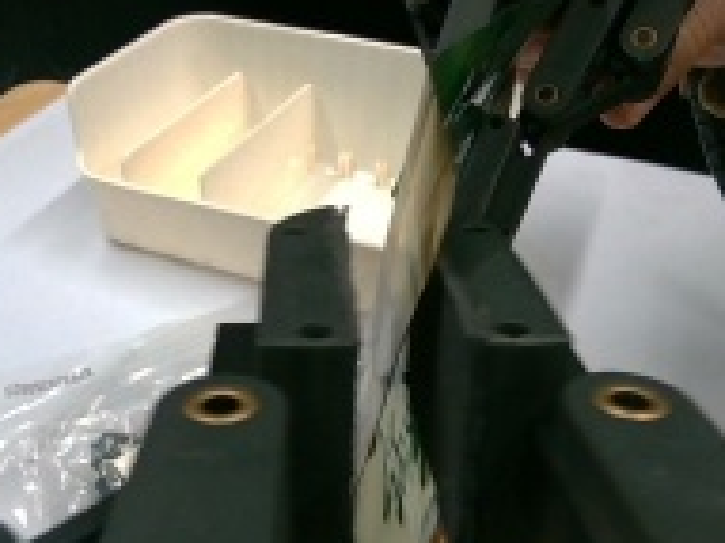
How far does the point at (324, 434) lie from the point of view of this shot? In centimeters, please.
8.4 centimeters
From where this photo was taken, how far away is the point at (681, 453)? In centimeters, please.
6.9 centimeters
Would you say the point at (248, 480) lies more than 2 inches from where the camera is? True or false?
true
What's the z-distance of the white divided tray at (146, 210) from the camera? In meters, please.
0.444 meters
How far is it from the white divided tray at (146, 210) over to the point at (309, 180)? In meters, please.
0.121 meters
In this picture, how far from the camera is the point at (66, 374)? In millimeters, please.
381 millimeters
